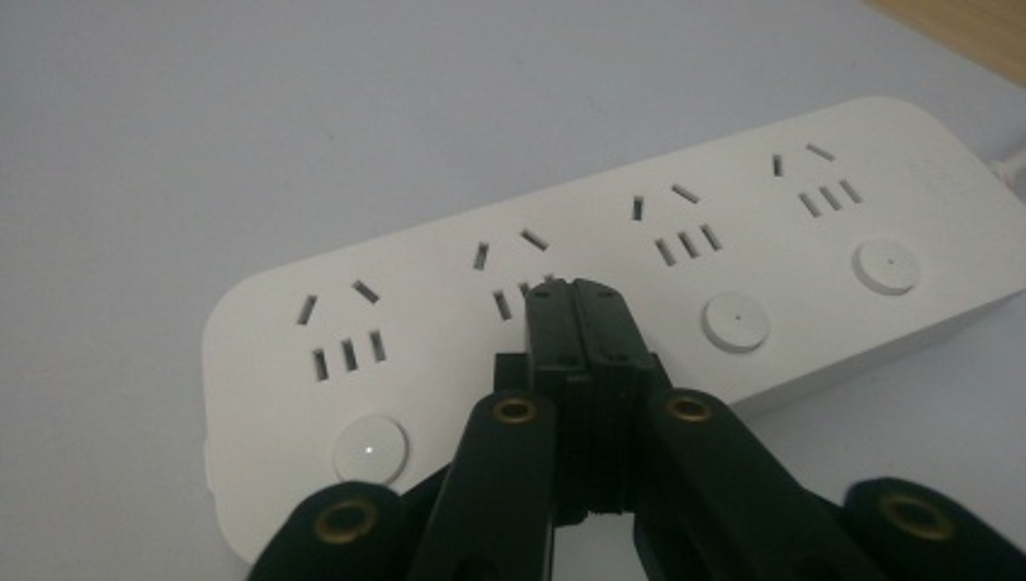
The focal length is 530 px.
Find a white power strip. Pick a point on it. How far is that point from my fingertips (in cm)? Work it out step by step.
Where the fingertips would meet: pixel (553, 320), depth ≈ 11.2 cm
White power strip: pixel (807, 243), depth ≈ 12.9 cm
Forward = object depth - fingertip depth = 12.9 - 11.2 = 1.7 cm
Right of the fingertips ≈ 6.4 cm
Down from the fingertips ≈ -1.8 cm
Distance = sqrt(forward^2 + right^2 + down^2) = sqrt(1.7^2 + 6.4^2 + (-1.8)^2) = 6.9 cm
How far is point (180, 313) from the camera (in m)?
0.154
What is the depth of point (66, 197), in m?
0.174
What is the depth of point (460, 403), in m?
0.110
